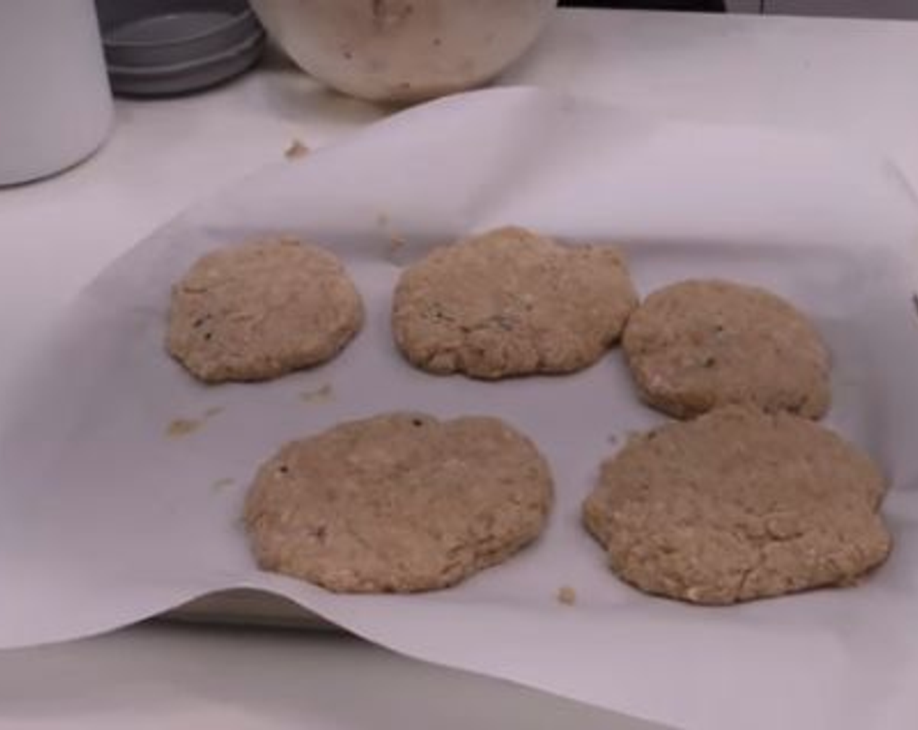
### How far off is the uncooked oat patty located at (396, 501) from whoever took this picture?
~722 mm

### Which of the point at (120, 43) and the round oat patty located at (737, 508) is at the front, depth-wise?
The round oat patty located at (737, 508)

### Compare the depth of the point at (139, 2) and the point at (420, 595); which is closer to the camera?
The point at (420, 595)

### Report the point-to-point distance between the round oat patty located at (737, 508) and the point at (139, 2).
~451 mm

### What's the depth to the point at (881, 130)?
~926 mm

